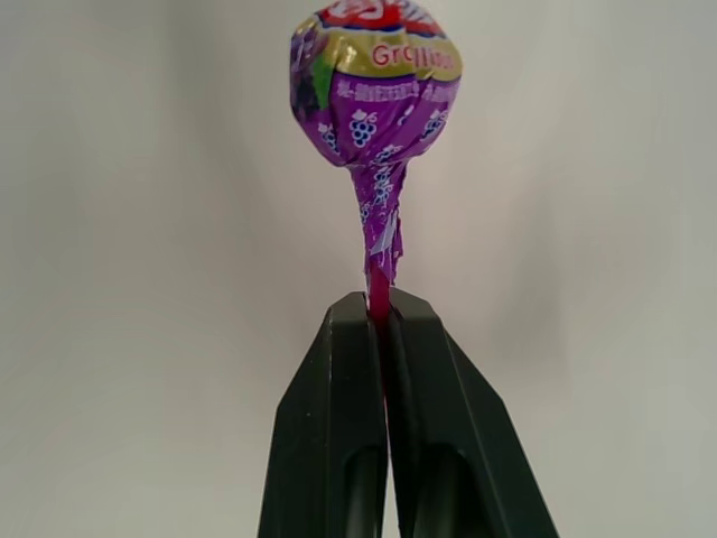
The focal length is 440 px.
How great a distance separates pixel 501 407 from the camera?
6.4 centimetres

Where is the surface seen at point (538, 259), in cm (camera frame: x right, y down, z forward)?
(4.9, -0.2, 11.7)

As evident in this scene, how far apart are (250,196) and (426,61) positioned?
0.062 metres

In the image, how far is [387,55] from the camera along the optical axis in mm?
67

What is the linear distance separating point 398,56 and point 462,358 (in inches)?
1.88

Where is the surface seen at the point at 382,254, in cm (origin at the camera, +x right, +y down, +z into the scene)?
(0.6, -0.2, 8.0)

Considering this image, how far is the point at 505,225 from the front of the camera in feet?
0.382

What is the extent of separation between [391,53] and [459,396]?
52 mm

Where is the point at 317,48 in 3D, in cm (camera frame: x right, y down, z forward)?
(-0.5, -3.4, 6.8)

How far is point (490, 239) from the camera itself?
116 mm

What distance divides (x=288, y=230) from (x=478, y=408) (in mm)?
68

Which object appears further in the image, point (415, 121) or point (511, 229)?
point (511, 229)

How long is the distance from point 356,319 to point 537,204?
2.66 inches

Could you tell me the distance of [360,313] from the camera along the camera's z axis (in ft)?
0.259

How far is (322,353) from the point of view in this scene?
0.070 metres

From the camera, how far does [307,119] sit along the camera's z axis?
71 millimetres

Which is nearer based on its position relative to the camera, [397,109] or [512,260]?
[397,109]

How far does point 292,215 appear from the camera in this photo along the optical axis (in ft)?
0.373

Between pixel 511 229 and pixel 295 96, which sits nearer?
pixel 295 96

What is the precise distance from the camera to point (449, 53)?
2.84 inches
